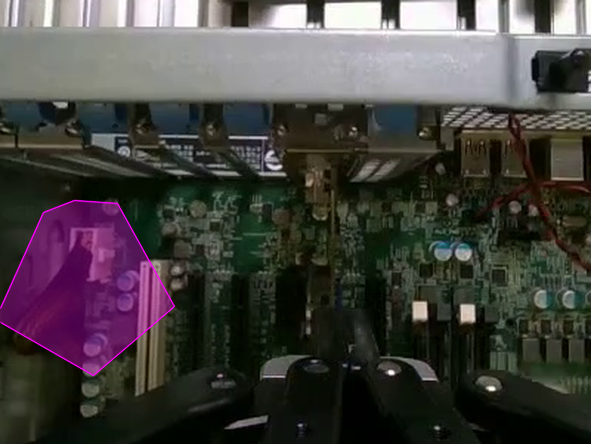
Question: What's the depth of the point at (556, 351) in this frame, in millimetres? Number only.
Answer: 269

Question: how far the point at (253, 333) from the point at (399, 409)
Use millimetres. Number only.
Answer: 181

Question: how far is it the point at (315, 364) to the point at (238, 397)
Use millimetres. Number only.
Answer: 21

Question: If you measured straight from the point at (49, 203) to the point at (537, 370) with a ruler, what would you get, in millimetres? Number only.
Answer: 232

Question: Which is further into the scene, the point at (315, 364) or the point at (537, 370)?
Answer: point at (537, 370)

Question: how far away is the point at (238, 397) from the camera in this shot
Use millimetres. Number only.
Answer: 108

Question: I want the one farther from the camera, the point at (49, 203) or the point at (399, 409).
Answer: point at (49, 203)

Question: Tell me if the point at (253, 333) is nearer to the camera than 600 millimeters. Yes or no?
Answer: yes

